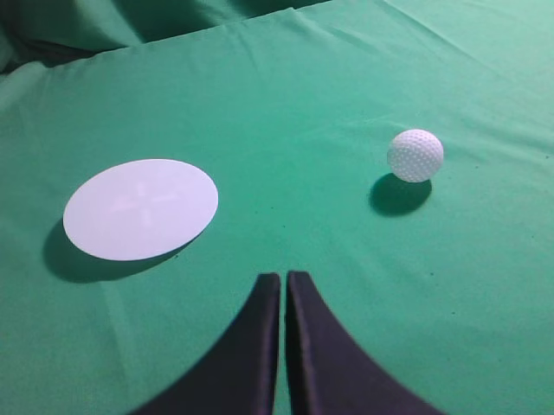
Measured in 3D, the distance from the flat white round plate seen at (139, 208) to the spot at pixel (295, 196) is 0.127 m.
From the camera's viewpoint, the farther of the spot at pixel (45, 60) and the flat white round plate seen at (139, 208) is the spot at pixel (45, 60).
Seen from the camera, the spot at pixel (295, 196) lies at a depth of 0.341 m.
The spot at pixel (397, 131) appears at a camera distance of 0.388 m.
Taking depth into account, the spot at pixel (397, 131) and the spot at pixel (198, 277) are 0.221 m apart.
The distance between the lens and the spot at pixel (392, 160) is 0.321 m.
